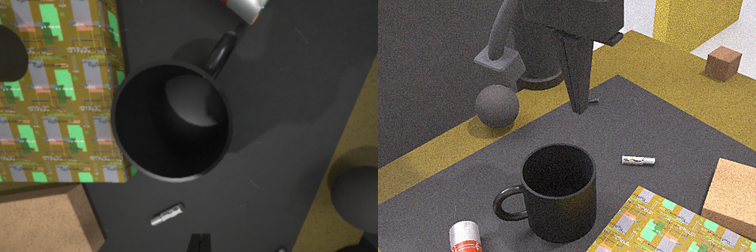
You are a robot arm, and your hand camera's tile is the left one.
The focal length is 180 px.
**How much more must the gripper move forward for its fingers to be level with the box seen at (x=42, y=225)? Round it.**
9 cm.

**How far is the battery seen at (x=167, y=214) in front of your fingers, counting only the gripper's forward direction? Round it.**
10 cm.

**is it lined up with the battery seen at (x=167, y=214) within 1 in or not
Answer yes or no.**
No.

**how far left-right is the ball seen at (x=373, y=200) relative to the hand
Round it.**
15 cm right.

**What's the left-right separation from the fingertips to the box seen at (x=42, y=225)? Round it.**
20 cm left.

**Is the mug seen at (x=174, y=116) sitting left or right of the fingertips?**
Left.

